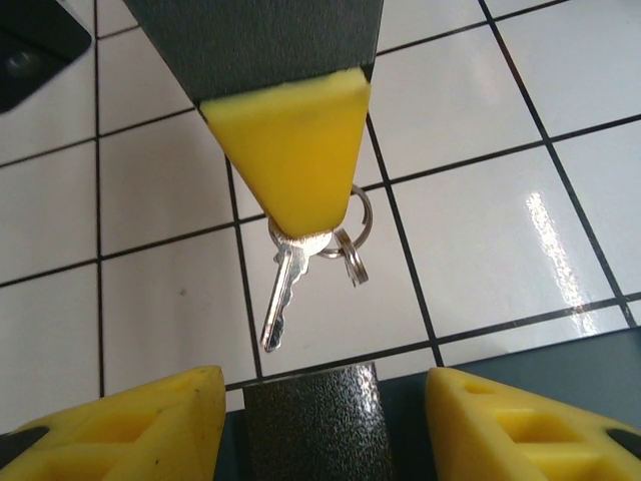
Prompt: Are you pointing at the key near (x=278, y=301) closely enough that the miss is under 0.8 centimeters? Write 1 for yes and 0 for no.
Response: 0

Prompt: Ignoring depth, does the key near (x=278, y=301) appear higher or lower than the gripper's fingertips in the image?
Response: In the image, the key near (x=278, y=301) appears higher than the gripper's fingertips.

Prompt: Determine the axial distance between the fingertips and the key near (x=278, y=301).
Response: Looks like 1.3 centimeters.

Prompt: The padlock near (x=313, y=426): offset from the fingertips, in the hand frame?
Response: 0.2 centimeters left, 0.5 centimeters down and 0.7 centimeters back, relative to the hand.

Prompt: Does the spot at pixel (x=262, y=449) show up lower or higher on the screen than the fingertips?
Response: The spot at pixel (x=262, y=449) is lower in the photo.

